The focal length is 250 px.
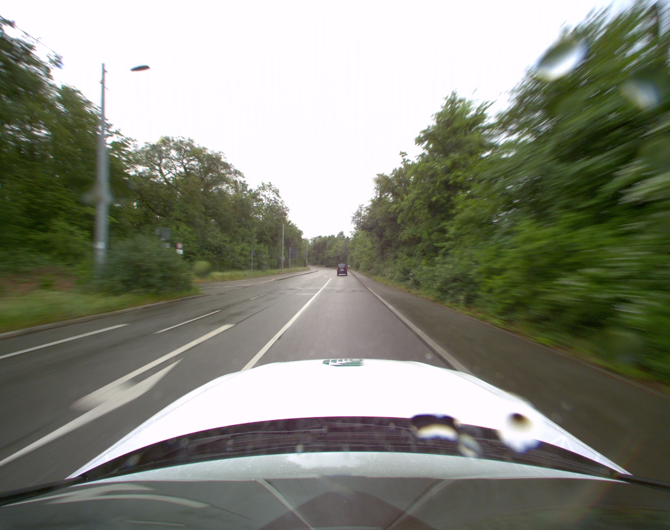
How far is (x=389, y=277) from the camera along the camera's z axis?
828 inches

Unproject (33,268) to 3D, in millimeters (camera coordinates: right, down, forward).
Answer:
(-15242, 255, 12500)

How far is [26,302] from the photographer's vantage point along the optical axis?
6614mm

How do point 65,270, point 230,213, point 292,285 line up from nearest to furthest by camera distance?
1. point 65,270
2. point 292,285
3. point 230,213

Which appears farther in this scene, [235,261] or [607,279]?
[235,261]

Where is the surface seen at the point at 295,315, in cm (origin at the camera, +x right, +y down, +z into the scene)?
(-142, 163, 795)

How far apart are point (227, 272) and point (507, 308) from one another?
982 inches

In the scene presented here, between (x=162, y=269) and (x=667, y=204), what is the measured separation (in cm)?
1410

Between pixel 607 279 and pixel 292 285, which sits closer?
pixel 607 279

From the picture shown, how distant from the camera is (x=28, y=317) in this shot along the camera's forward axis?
6.18 metres

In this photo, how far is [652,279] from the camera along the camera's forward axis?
12.1 feet

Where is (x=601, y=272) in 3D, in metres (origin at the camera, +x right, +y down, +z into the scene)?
(4.08, 0.13, 3.91)

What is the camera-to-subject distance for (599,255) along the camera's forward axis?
4.12 meters

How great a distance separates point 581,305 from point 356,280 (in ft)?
74.9

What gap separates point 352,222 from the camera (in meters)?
33.3

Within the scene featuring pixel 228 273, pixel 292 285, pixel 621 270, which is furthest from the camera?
pixel 228 273

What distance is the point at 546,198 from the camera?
17.4ft

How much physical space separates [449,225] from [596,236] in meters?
8.90

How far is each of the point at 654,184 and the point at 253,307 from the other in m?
10.2

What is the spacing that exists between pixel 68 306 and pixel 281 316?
5808mm

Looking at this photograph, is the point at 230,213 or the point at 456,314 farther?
the point at 230,213

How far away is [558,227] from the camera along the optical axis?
4.61 meters

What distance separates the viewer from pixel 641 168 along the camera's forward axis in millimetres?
3615
